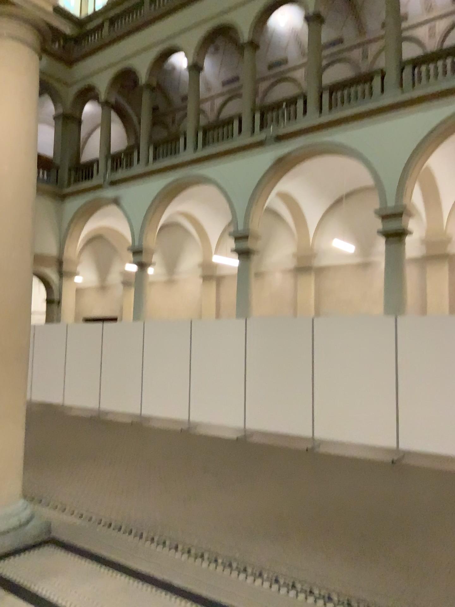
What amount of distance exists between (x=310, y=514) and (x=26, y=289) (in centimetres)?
296

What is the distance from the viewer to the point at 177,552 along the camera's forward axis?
12.2 ft

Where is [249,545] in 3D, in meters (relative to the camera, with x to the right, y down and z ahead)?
(0.15, 1.83, 3.82)

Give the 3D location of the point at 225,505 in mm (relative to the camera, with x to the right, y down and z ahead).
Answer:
(-29, 1777, 4438)

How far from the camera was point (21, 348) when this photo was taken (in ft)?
13.0

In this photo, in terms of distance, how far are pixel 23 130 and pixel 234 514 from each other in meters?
3.59

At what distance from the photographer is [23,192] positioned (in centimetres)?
404

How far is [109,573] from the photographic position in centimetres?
347

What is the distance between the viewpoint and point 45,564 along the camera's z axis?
11.4ft

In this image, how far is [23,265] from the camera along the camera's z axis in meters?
3.99

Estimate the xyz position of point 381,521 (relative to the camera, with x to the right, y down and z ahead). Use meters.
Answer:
(1.23, 1.77, 4.08)

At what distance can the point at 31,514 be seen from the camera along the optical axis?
3.81 m

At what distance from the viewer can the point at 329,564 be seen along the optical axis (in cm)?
359

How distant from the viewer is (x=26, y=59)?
13.6 ft
